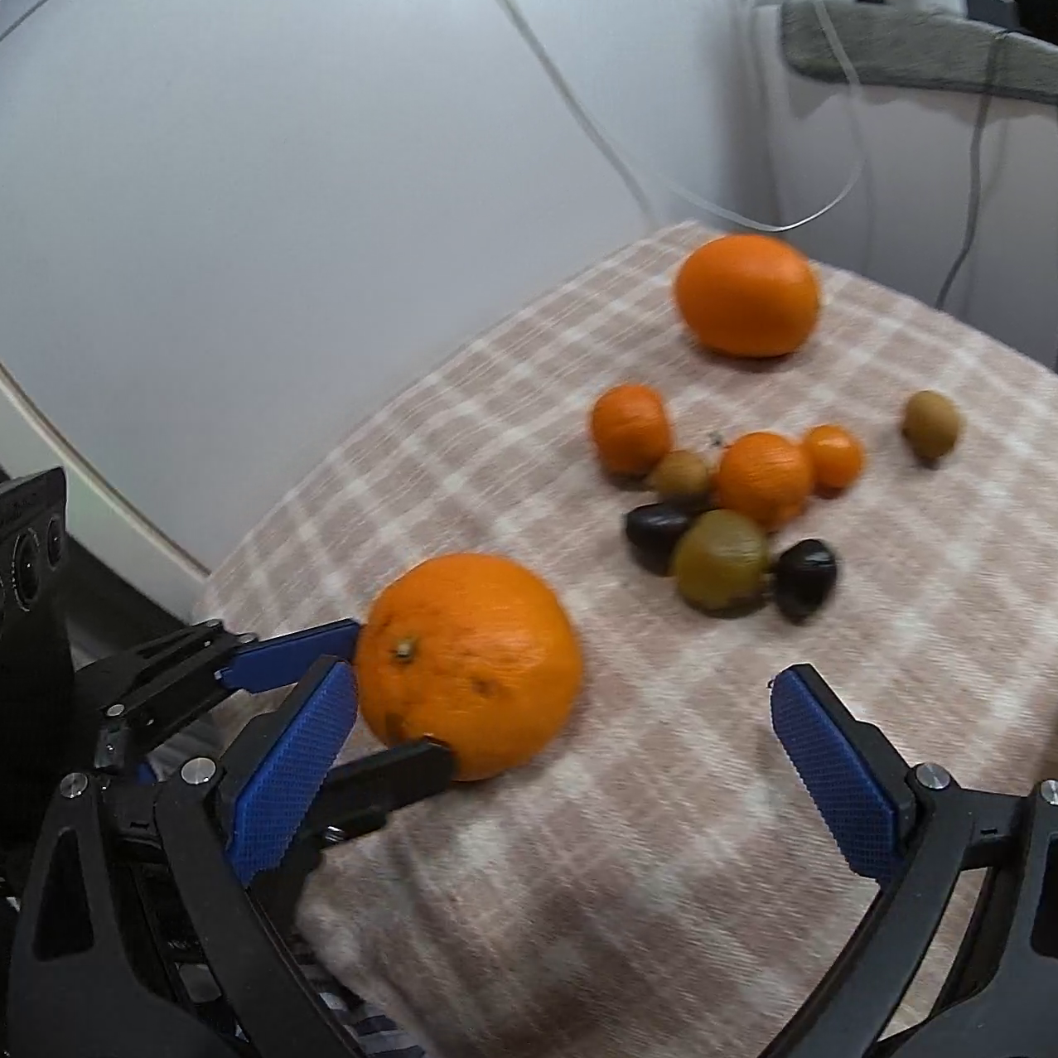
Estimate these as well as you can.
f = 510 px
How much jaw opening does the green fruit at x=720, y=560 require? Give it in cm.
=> Roughly 3.1 centimeters.
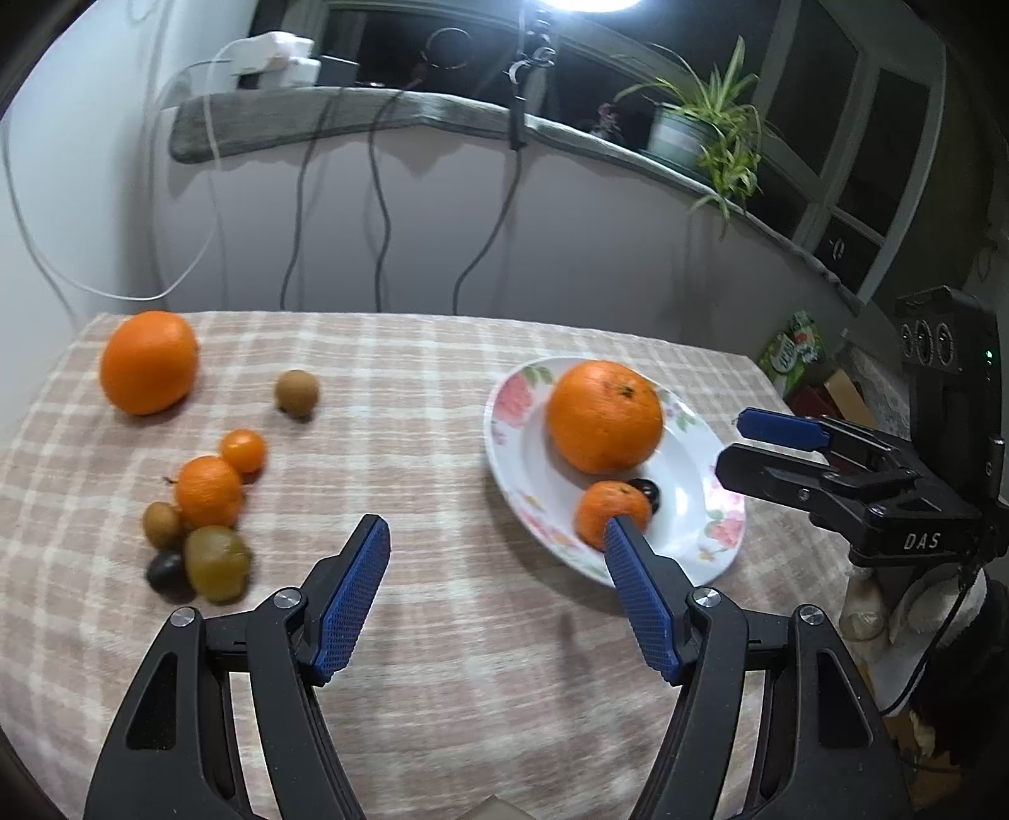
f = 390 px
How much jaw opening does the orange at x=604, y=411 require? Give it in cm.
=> Roughly 6.9 centimeters.
